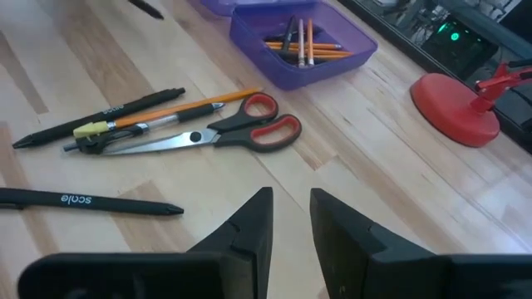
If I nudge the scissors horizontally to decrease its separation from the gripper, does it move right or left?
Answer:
right
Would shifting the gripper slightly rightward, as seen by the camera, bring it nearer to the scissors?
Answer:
no
